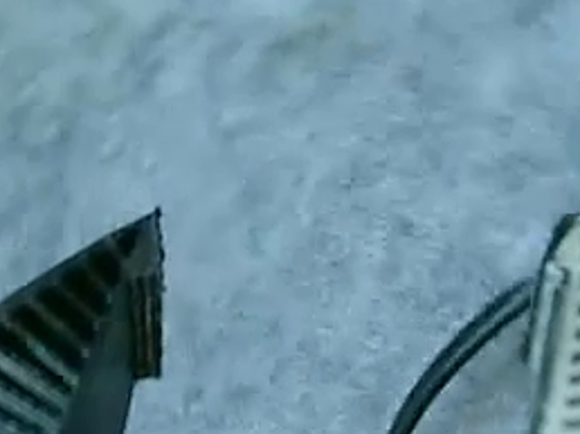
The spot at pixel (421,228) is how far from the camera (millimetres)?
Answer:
202 millimetres
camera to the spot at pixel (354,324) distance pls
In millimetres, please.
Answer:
211 millimetres
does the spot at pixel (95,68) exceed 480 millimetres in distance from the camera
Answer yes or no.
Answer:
no
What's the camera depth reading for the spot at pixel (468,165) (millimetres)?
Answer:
196 millimetres
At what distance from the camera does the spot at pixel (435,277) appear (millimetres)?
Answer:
203 millimetres
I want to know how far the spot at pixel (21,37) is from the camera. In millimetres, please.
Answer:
220 millimetres
